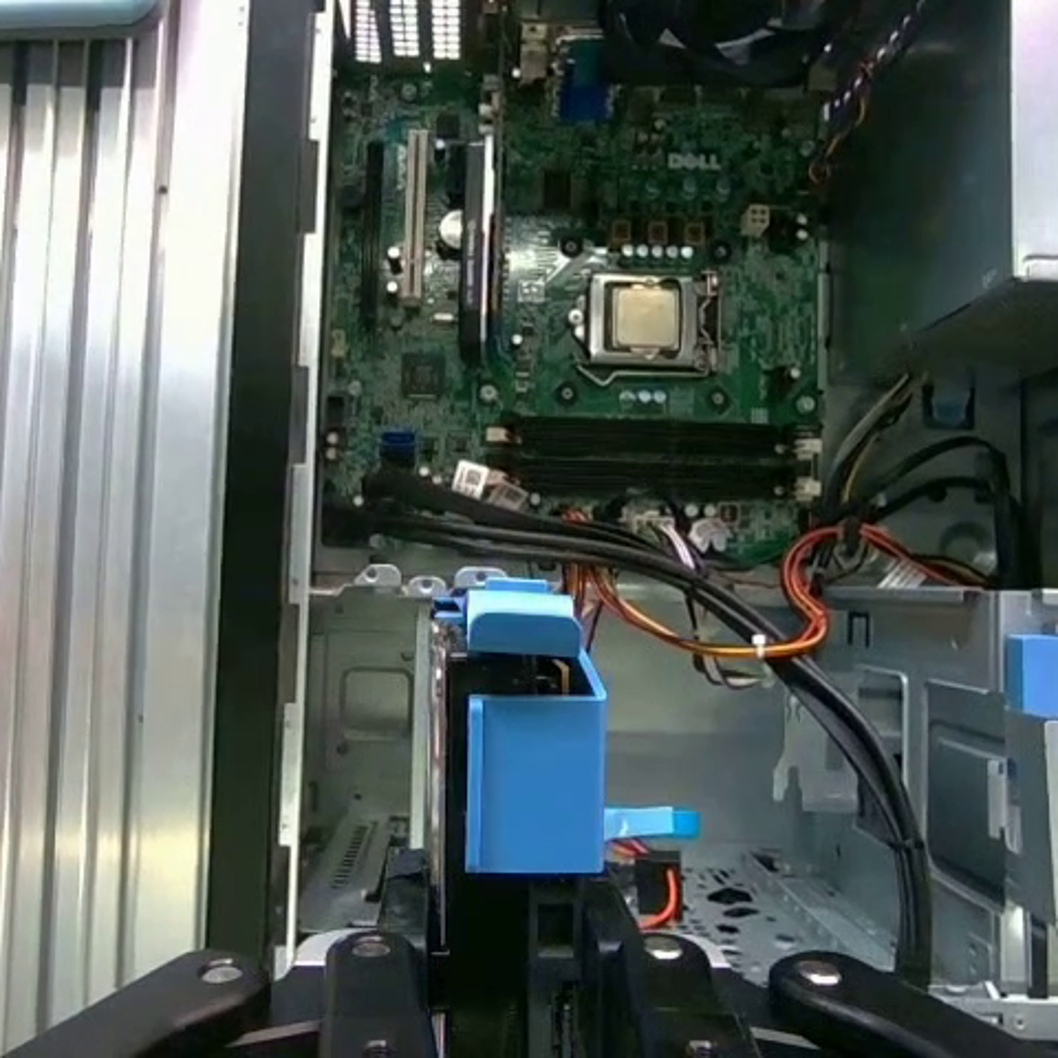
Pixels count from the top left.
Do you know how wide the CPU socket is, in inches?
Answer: Approximately 1.8 in
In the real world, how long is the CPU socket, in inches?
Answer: Approximately 2.5 in
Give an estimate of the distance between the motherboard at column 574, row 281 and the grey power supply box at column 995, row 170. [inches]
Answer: Approximately 7.3 in
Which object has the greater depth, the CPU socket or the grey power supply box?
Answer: The CPU socket
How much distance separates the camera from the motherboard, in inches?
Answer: Approximately 17.0 in
